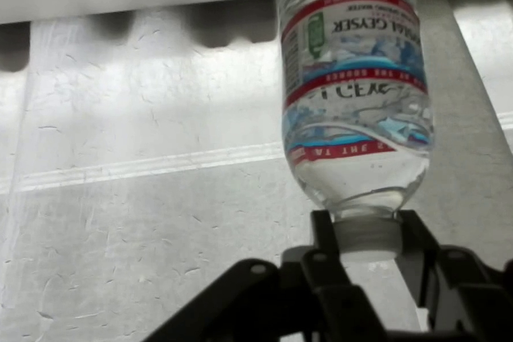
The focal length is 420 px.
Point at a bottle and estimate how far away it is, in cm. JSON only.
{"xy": [358, 130], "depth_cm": 15.4}
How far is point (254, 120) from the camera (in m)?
0.30
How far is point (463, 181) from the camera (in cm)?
26.9
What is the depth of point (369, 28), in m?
0.16
